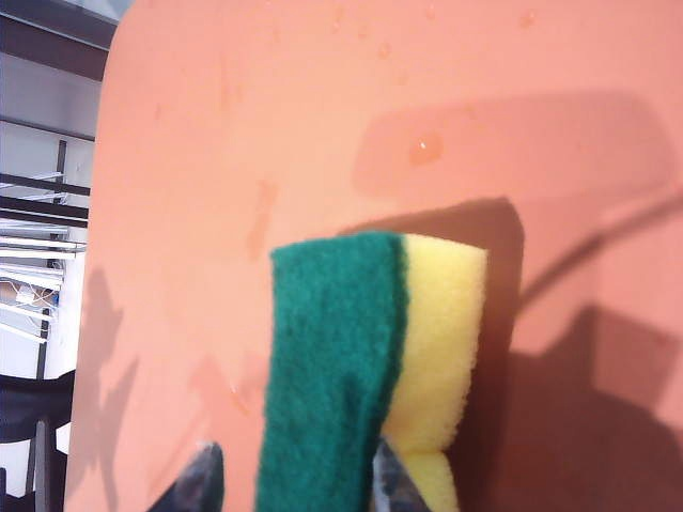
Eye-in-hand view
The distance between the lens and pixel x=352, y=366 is 0.12 meters.
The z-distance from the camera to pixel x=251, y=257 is 0.22 meters.
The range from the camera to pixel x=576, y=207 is 0.11 meters.
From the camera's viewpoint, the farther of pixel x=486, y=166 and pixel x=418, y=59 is pixel x=418, y=59.
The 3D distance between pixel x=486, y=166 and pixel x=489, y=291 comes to 0.03 meters.
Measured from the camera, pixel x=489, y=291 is 0.13 meters away.
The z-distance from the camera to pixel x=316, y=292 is 0.13 meters.
